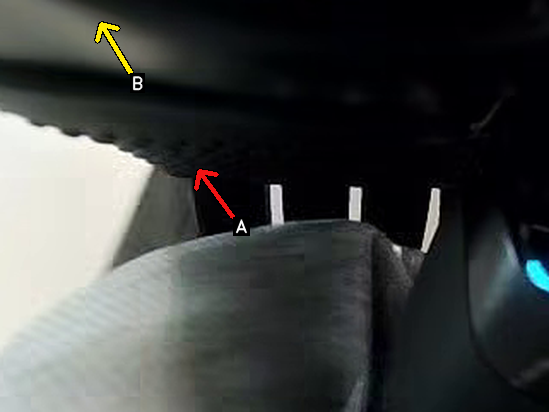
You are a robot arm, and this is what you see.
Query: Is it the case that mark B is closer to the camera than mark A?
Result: Yep
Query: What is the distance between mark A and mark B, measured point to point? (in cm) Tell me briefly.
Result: Going straight from mark A to mark B covers 3.1 centimeters.
